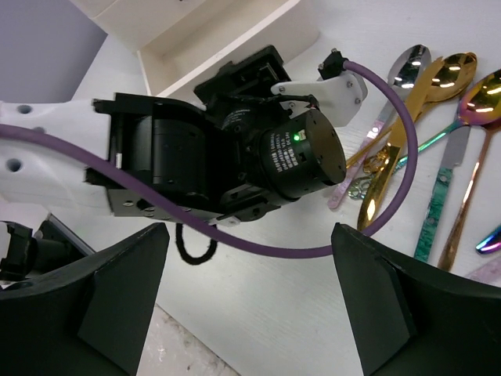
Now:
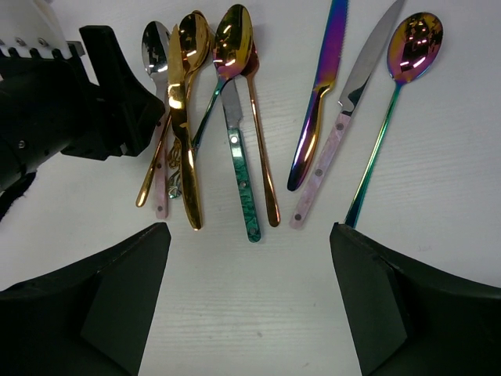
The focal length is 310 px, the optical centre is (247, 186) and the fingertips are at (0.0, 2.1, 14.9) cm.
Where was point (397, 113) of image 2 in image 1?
out of view
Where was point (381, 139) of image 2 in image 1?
out of view
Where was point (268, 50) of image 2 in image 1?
out of view
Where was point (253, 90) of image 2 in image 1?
[487, 146]
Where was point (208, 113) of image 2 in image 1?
[427, 145]
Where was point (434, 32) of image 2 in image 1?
out of view
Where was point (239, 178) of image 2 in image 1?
[430, 214]
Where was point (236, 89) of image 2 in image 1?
[467, 137]
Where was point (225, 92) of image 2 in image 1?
[454, 134]
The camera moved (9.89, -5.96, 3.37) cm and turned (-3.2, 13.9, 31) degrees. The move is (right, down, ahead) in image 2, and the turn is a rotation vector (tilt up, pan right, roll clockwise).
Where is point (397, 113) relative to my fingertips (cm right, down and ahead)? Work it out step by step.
Match in image 1: out of view, so can't triangulate
Depth ≈ 27.1 cm
Right of the camera ≈ 13.3 cm
Down from the camera ≈ -6.5 cm
Offset = (right, down, depth) - fingertips = (13.3, -6.5, 27.1) - (0.0, 2.1, 14.9) = (13.3, -8.6, 12.2) cm
Between the fingers? no
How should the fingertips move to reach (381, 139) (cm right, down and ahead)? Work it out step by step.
Match in image 1: out of view, so can't triangulate
Depth ≈ 27.4 cm
Right of the camera ≈ 11.9 cm
Down from the camera ≈ -4.3 cm
Offset = (right, down, depth) - fingertips = (11.9, -4.3, 27.4) - (0.0, 2.1, 14.9) = (11.9, -6.4, 12.5) cm
Between the fingers? no
